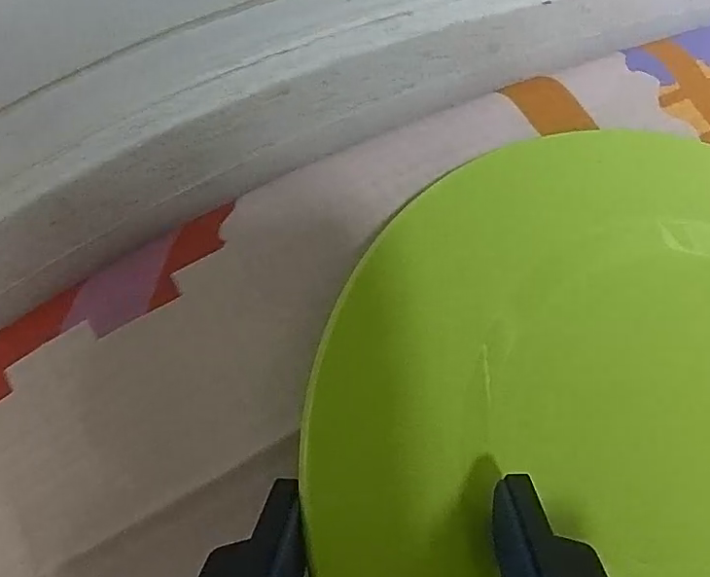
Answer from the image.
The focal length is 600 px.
measured distance the point at [429, 559] to the point at [411, 572] (mm) = 5
farthest of the point at [651, 369] and the point at [598, 114] = point at [598, 114]
the lime-green plate seen at [651, 382] z-depth (mm) = 142
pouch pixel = No pouch in this image
